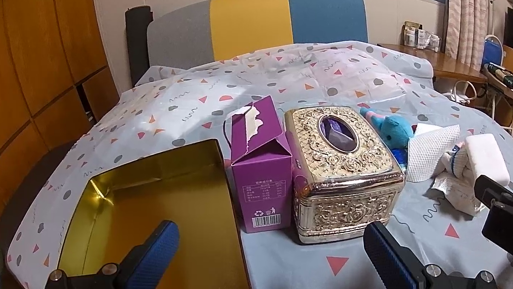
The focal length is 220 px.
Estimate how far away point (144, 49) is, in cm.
100.4
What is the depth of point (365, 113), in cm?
44.5
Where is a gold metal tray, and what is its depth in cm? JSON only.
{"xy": [181, 185], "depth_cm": 36.2}
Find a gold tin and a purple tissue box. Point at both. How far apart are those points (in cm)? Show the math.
Gold tin: at (343, 191), depth ≈ 20.5 cm
Purple tissue box: at (261, 160), depth ≈ 21.2 cm
Offset across the image ≈ 8.5 cm
Depth offset = 21.2 - 20.5 = 0.7 cm
Total distance = √(offset across the image² + depth offset²) = √(8.5² + 0.7²) = 8.5 cm
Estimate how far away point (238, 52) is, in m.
0.965
